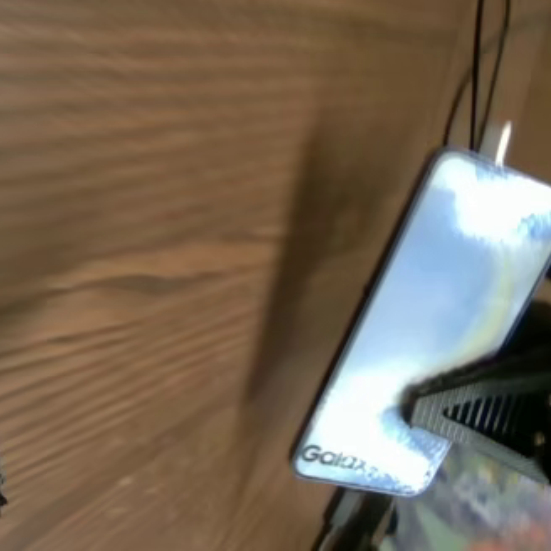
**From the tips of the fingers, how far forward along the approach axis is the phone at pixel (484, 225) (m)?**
0.135 m along the approach axis.

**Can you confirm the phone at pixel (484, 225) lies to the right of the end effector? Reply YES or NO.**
YES

